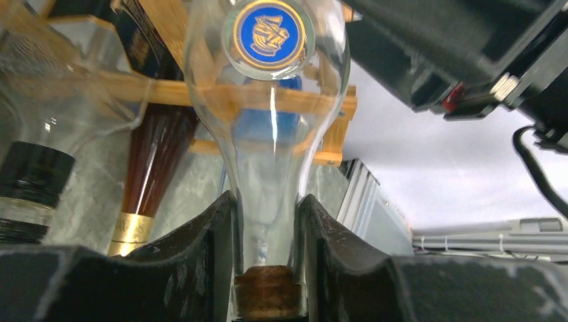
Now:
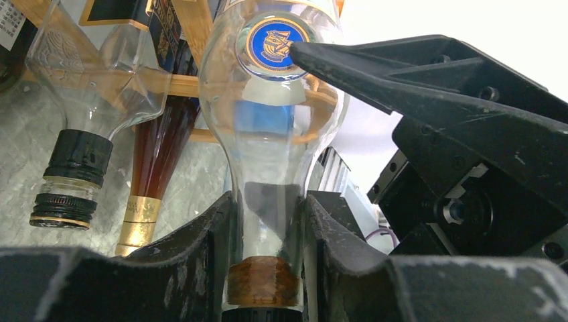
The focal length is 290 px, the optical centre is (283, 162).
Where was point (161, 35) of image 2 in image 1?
[136, 36]
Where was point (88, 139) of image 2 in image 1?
[40, 154]
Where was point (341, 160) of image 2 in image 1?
[368, 173]
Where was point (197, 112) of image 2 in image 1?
[197, 121]
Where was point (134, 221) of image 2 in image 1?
[121, 240]
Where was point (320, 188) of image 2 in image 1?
[344, 203]
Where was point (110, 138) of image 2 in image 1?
[72, 151]
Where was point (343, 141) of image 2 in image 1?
[370, 152]
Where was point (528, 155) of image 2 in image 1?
out of view
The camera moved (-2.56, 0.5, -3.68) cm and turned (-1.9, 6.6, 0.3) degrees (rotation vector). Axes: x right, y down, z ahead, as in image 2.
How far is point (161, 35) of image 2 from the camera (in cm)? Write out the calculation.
Match in image 1: (136, 36)
Lens distortion: small
Without the rotation = (136, 36) rotated by (1.9, -6.6, -0.3) degrees = (88, 16)
Disparity in x = 88 - 161 = -73 px
Pixels from centre = 88 - 283 = -195 px
Depth = (focal length · move right - pixels from centre · move ahead) / disparity = (290 · (-2.56) - (-195) · (-3.68)) / (-73) = (-742.4 - 717.6) / (-73) = -1460 / (-73) = 20.0 cm
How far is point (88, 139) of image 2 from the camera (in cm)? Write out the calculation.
Match in image 1: (40, 154)
Lens distortion: small
Without the rotation = (40, 154) rotated by (1.9, -6.6, -0.3) degrees = (-24, 144)
Disparity in x = -24 - 88 = -112 px
Pixels from centre = -24 - 283 = -307 px
Depth = (focal length · move right - pixels from centre · move ahead) / disparity = (290 · (-2.56) - (-307) · (-3.68)) / (-112) = (-742.4 - 1129.76) / (-112) = -1872.16 / (-112) = 16.7 cm
